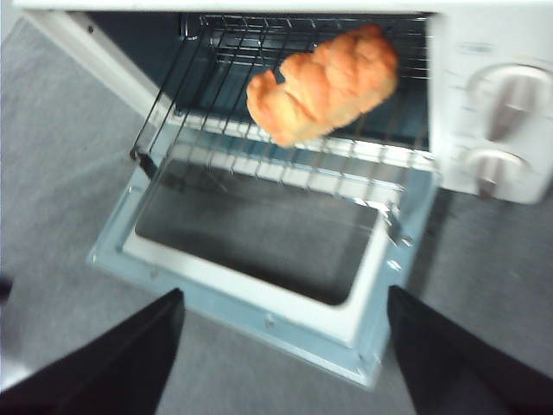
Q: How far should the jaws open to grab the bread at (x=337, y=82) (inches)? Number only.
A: 2.2
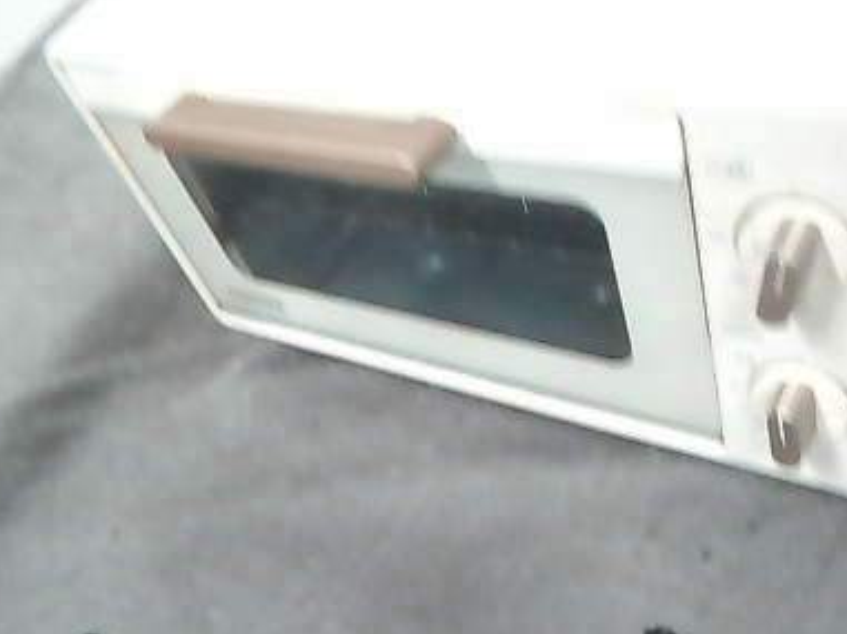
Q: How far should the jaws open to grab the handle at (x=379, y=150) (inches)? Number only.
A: 1.0
